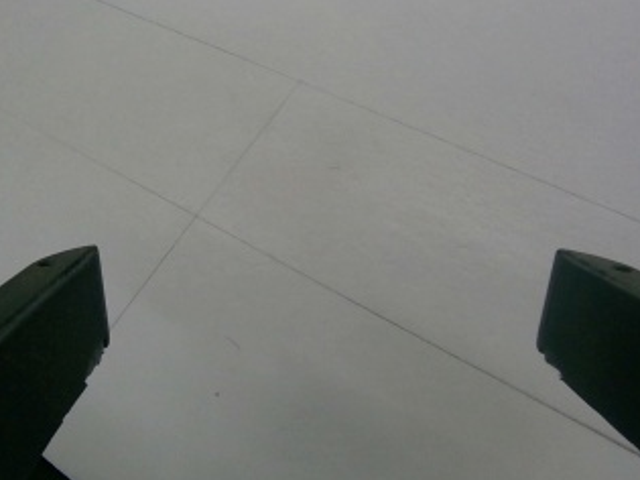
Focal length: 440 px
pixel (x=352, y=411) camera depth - 0.16 meters
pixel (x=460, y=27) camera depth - 0.25 meters
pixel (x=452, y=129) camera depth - 0.22 meters
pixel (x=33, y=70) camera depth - 0.23 meters
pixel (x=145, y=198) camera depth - 0.20 meters
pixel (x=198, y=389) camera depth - 0.16 meters
